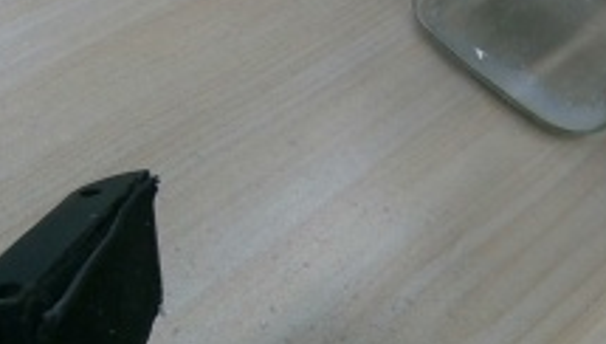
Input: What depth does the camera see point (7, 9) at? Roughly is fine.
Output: Roughly 0.19 m.
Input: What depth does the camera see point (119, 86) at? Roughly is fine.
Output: Roughly 0.17 m.
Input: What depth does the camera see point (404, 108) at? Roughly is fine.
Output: Roughly 0.17 m.
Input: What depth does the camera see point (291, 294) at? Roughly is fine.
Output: Roughly 0.14 m.
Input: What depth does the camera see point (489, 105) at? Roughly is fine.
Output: Roughly 0.17 m.
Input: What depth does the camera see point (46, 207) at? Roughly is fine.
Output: Roughly 0.15 m.
